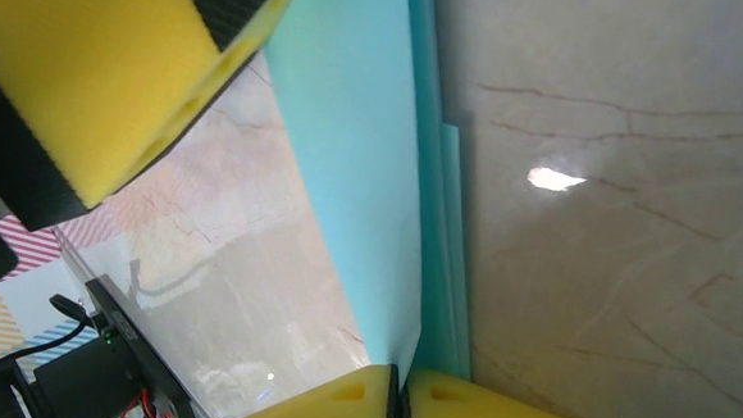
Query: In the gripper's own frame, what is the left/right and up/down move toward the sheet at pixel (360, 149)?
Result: left: 0.01 m, up: 0.04 m
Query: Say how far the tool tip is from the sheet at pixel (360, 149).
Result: ~0.05 m
